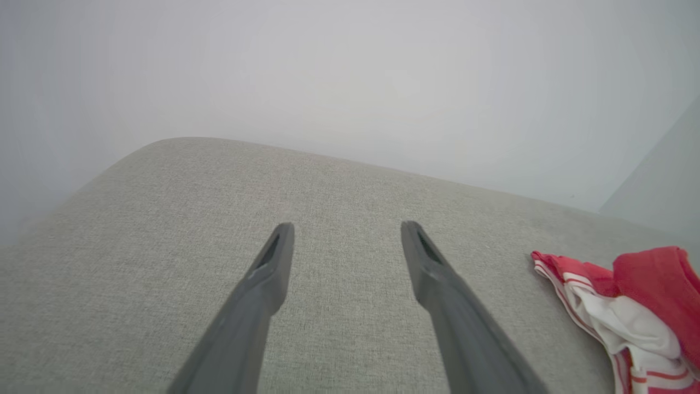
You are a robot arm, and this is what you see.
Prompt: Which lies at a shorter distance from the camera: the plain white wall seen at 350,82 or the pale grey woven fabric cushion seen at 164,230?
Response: the pale grey woven fabric cushion

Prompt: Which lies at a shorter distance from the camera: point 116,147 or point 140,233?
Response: point 140,233

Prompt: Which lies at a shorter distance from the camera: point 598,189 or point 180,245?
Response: point 180,245

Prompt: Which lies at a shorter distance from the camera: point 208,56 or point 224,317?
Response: point 224,317

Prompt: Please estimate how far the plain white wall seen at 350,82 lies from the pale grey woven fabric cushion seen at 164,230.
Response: 0.386 m

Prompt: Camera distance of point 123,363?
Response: 0.154 m

